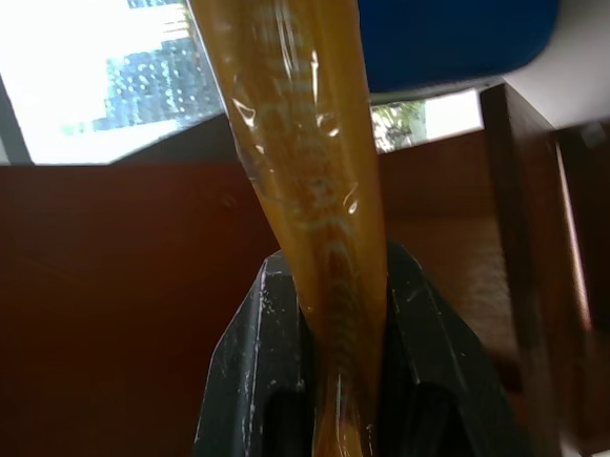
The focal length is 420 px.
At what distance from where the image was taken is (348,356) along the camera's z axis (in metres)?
0.07

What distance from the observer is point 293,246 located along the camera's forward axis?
0.06 metres

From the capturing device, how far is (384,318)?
0.07m

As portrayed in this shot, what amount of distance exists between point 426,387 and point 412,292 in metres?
0.02

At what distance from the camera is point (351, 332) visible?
66 mm

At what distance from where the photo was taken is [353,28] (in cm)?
6.1

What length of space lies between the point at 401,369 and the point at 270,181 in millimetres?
34

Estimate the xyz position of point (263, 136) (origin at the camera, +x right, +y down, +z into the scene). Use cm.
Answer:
(-0.6, -1.4, 6.1)

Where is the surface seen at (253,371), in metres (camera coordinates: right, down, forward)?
(-0.007, 0.020, 0.059)

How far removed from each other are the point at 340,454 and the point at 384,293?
3.1cm

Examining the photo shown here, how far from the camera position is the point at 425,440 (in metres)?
0.06

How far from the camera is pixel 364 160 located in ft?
0.20

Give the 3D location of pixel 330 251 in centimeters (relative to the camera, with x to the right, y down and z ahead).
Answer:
(0.4, 0.3, 6.2)

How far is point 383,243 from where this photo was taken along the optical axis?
65 millimetres

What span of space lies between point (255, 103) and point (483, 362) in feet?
0.17

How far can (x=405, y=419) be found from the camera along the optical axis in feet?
0.20
